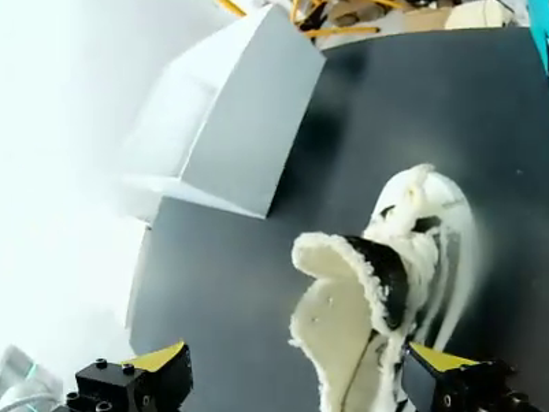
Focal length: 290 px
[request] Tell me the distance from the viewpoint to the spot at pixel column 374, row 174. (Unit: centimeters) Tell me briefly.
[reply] The spot at pixel column 374, row 174 is at a depth of 31.1 cm.
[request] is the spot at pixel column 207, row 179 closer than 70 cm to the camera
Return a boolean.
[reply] True
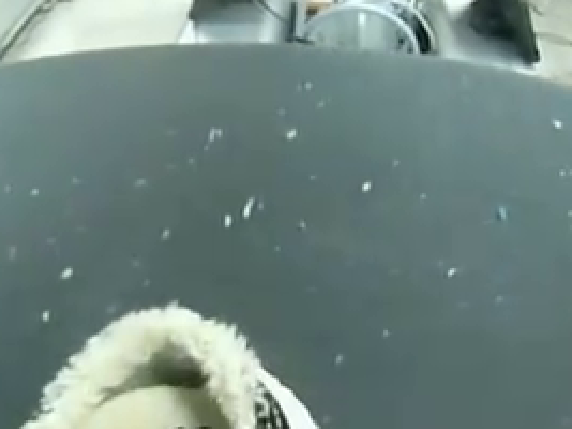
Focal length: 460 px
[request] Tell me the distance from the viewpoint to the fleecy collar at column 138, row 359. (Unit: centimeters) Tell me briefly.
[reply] The fleecy collar at column 138, row 359 is at a depth of 9.2 cm.
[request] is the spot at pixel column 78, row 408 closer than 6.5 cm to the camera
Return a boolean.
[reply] False
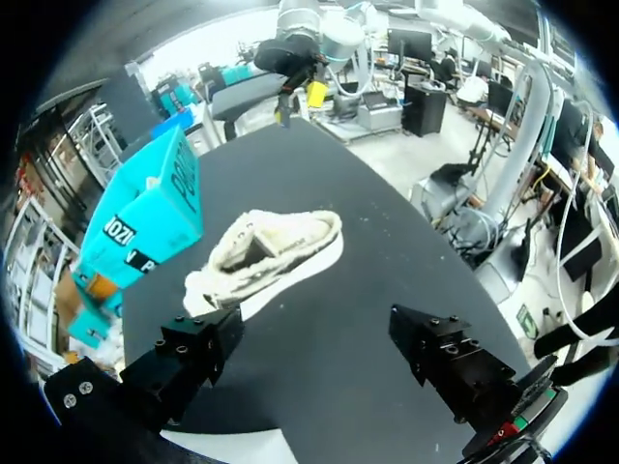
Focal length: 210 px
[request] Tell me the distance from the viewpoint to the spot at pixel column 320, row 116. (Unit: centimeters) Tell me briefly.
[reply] The spot at pixel column 320, row 116 is at a depth of 214.0 cm.
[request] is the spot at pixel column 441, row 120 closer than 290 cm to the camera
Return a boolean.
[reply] True
